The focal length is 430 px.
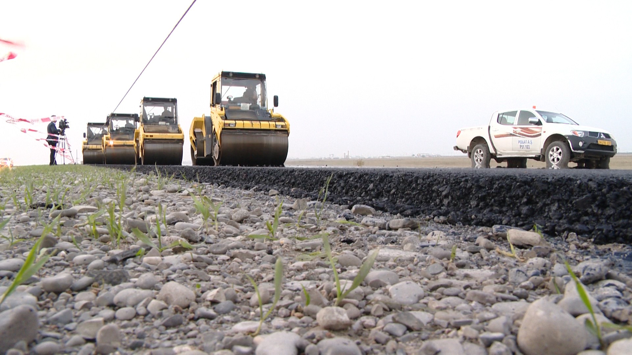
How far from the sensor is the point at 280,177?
6309 mm

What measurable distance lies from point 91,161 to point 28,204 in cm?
3202

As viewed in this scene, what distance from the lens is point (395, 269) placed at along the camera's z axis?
6.80 ft

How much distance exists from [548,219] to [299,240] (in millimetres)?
1711

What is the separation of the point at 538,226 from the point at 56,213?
12.1 feet

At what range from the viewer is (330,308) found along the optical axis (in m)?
1.46

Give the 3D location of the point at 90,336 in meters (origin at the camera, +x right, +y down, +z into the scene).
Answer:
(-0.72, 0.51, 1.38)

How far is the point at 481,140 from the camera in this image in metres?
13.3

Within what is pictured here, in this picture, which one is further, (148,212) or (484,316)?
(148,212)

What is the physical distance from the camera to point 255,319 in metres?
1.51

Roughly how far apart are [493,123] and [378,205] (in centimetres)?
993

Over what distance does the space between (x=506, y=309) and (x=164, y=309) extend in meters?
1.24

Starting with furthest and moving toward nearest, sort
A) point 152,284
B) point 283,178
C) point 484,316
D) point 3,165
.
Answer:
point 3,165 > point 283,178 > point 152,284 > point 484,316

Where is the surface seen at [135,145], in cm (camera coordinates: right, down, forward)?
(-916, -163, 2178)

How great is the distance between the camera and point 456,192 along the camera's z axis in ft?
11.9

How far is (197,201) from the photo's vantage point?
2.95 meters

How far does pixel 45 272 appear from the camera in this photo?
6.44 feet

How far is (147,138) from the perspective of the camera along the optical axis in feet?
61.2

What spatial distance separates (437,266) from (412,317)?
606 millimetres

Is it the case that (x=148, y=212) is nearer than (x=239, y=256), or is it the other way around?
(x=239, y=256)

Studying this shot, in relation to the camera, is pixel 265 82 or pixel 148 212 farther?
pixel 265 82

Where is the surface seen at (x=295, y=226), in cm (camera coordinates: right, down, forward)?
(-15, 37, 324)

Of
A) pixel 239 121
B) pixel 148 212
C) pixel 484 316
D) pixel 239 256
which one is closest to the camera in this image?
pixel 484 316
